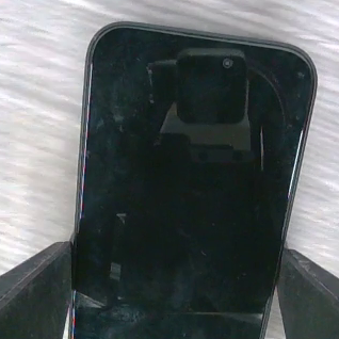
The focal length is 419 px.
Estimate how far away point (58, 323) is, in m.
0.130
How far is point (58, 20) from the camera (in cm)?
13.3
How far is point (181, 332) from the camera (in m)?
0.149
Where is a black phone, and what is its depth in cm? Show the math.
Location: (186, 221)
Opposite edges: (76, 217), (284, 244)
Size in pixels = √((284 − 76)² + (244 − 217)²) = 210 px
Physical size ≈ 7.1 cm
Depth = focal length × physical size ÷ size in pixels = 419 × 7.1 ÷ 210 = 14.2 cm
